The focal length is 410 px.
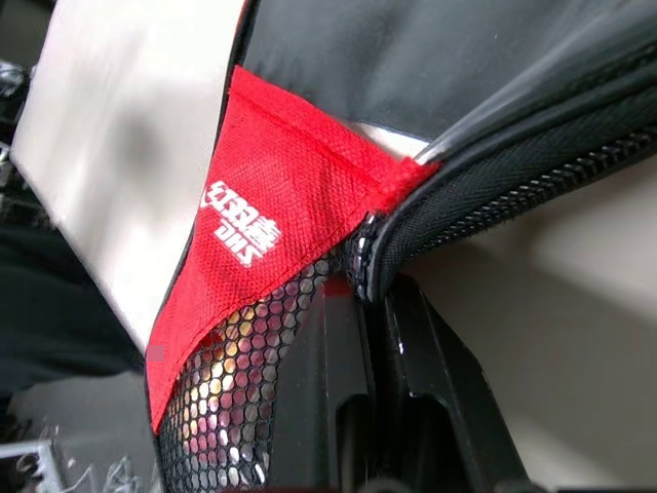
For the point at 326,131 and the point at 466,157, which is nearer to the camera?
the point at 466,157

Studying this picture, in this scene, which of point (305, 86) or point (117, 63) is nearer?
point (305, 86)

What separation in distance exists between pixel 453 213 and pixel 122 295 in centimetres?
21.5

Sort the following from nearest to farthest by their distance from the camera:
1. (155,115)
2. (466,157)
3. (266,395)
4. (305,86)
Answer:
(466,157), (266,395), (305,86), (155,115)

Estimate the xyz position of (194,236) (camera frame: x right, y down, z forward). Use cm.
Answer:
(-4.1, -0.3, 12.8)

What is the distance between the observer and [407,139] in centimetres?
11.4

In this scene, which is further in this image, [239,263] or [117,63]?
[117,63]

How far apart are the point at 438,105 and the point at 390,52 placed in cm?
2.6

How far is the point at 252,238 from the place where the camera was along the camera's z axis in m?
0.112

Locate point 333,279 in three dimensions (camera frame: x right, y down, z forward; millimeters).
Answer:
(2, 8, 92)

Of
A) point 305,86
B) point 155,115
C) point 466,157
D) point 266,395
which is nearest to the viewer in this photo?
point 466,157

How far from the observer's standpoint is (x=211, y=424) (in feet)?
0.356

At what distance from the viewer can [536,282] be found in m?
0.086

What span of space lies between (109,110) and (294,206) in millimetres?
269

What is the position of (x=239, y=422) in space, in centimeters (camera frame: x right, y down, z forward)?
(-2.1, 4.5, 10.2)

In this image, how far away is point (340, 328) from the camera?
2.74 inches

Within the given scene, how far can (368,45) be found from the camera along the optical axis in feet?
0.412

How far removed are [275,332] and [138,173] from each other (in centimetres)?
18.9

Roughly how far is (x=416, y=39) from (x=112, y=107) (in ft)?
0.877

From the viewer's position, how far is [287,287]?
0.104m

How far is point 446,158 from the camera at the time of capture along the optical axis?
0.069 metres

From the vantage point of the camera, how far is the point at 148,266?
0.715ft

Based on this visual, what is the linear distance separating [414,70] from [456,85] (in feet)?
0.051
